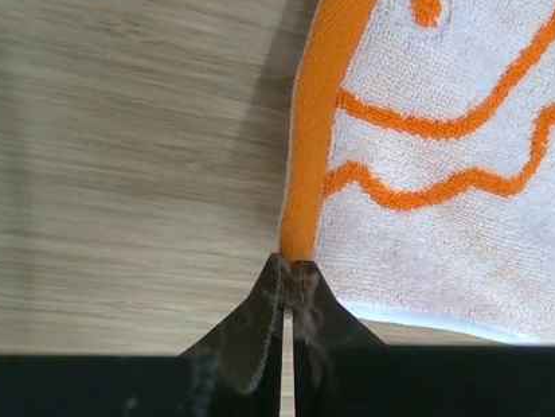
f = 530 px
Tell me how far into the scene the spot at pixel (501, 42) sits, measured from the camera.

0.160 m

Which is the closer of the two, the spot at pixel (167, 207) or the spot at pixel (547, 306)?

the spot at pixel (167, 207)

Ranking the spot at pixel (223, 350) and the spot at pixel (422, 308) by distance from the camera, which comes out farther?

the spot at pixel (422, 308)

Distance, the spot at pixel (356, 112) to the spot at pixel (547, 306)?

0.120 m

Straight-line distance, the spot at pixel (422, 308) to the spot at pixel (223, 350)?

0.130 m

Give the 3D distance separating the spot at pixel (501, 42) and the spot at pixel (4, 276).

0.172 m

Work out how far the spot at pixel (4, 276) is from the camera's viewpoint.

0.169 m

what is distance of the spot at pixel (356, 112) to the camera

0.163 m

